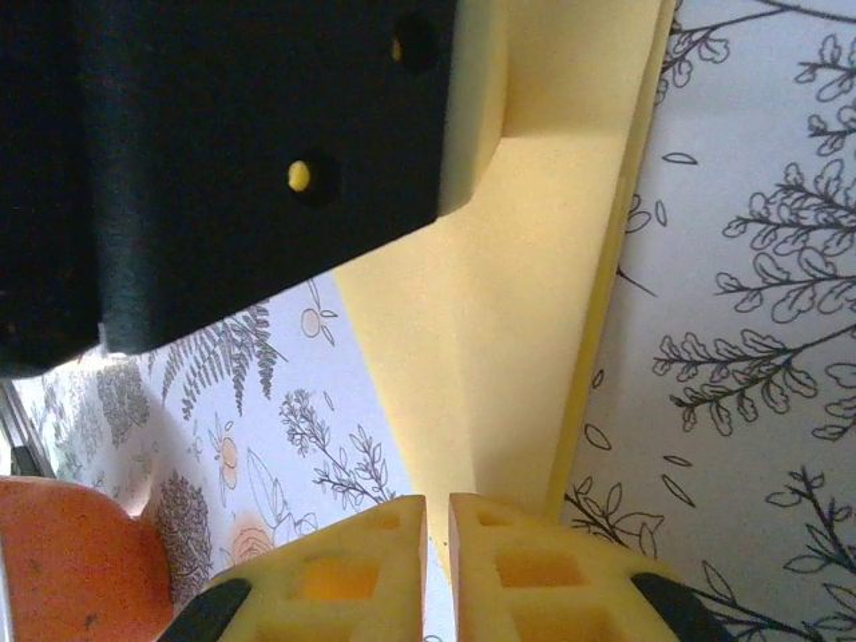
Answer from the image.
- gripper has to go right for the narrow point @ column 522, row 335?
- yes
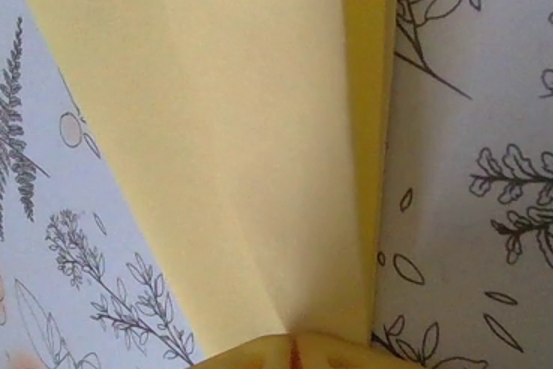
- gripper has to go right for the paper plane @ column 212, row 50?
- no
